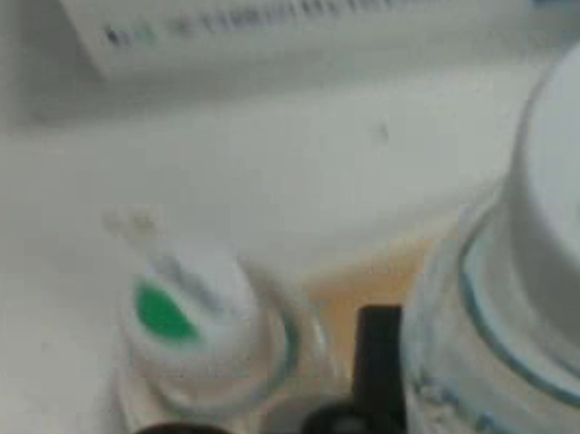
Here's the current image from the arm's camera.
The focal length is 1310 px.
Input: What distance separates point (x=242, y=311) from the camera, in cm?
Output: 31.7
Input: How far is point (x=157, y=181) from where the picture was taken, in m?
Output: 0.533
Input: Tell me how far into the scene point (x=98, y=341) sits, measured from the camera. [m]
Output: 0.513
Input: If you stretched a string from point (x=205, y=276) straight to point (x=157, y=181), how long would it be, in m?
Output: 0.220
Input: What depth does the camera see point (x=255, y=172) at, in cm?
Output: 53.0
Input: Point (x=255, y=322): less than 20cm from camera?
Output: No.
